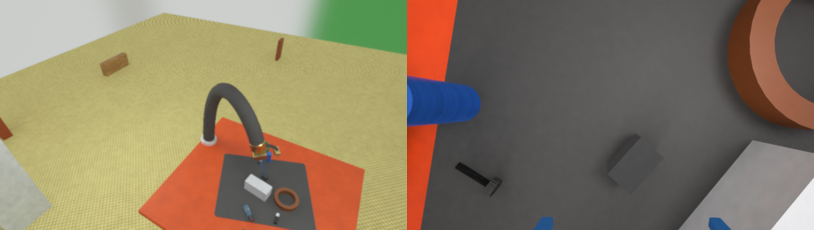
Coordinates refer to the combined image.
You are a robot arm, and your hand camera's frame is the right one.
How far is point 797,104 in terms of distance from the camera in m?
0.14

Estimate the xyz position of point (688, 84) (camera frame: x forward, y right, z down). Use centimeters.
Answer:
(15.9, 5.4, -2.1)

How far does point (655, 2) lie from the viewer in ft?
0.52

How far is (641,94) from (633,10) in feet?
0.19

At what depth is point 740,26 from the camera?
0.487ft

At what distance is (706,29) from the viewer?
0.16m

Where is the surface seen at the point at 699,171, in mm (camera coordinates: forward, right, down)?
(162, 62, 40)

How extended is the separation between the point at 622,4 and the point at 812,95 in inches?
5.83

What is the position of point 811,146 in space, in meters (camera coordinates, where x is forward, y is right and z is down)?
(0.164, 0.143, 0.022)

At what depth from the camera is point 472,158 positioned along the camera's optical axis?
155mm

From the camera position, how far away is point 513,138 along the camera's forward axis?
156 millimetres

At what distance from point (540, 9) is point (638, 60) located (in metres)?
0.07

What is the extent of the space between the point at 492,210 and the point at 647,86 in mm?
135

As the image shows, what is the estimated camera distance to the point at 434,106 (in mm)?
113

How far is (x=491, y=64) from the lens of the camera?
0.505 feet

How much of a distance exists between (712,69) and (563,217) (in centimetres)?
14.5

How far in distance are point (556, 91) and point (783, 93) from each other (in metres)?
0.14

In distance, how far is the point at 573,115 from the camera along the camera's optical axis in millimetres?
157
